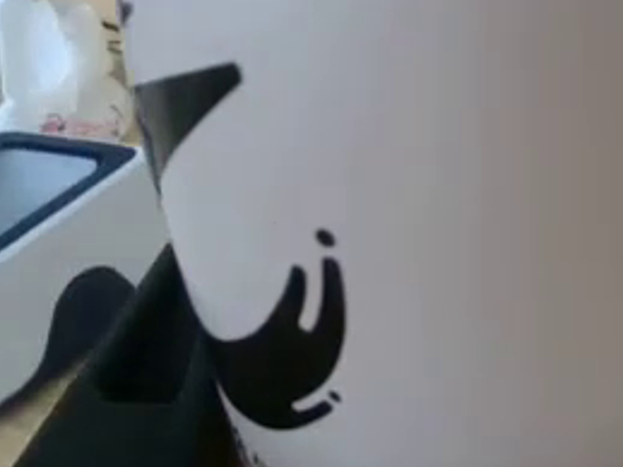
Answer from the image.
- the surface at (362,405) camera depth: 6.8 cm
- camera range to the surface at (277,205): 6.2 cm
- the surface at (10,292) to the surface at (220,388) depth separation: 21.0 cm
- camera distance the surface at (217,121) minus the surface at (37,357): -24.8 cm
